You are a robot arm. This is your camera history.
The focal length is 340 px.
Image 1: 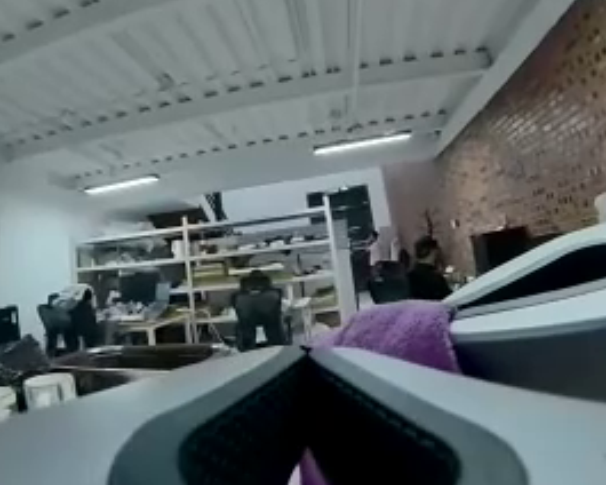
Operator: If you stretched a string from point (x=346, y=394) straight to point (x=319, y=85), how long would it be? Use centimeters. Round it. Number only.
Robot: 356
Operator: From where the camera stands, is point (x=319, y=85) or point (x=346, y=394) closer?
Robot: point (x=346, y=394)
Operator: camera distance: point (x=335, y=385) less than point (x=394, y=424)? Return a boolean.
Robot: false
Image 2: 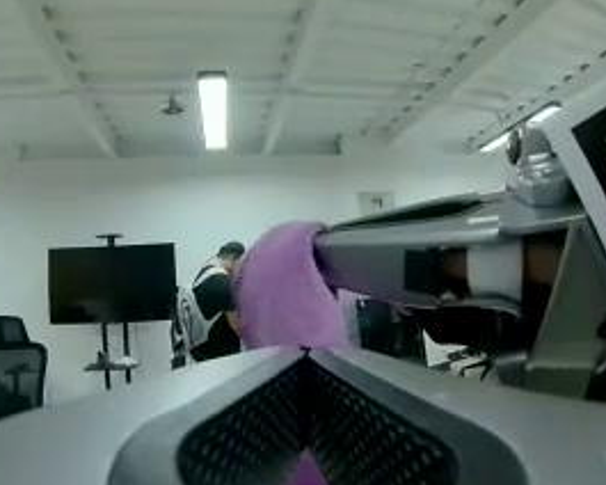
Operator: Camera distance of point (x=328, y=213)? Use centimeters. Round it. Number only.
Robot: 392
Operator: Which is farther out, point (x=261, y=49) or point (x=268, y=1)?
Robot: point (x=261, y=49)
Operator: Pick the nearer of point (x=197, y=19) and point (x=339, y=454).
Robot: point (x=339, y=454)
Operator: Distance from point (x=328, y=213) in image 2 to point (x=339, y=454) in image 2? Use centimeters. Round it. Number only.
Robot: 385
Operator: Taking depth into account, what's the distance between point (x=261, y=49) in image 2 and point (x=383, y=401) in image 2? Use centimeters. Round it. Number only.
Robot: 293
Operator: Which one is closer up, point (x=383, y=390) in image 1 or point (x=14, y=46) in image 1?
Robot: point (x=383, y=390) in image 1
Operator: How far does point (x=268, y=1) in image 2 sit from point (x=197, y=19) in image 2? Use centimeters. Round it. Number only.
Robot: 54
